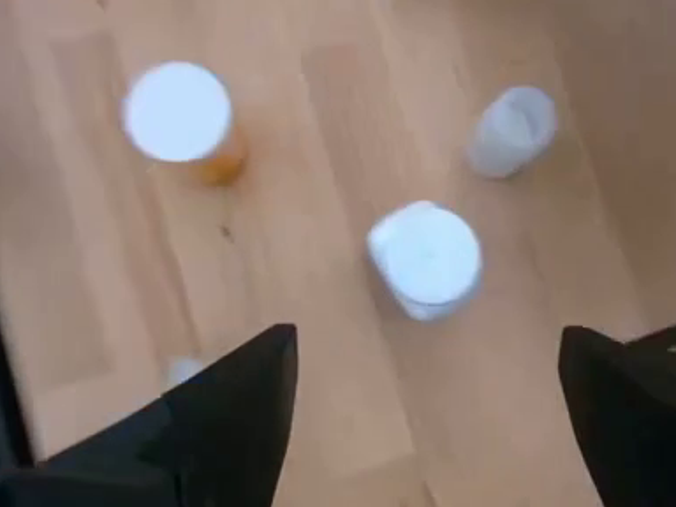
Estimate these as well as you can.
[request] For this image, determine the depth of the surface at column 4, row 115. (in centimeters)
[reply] around 32.1 cm
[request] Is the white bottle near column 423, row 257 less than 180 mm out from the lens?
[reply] nope
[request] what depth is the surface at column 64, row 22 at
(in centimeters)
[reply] around 32.4 cm
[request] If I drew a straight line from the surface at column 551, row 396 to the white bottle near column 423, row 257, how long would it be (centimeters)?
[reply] around 13.4 cm
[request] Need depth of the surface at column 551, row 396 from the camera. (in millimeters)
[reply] around 302 mm
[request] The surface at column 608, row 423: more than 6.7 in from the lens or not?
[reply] nope
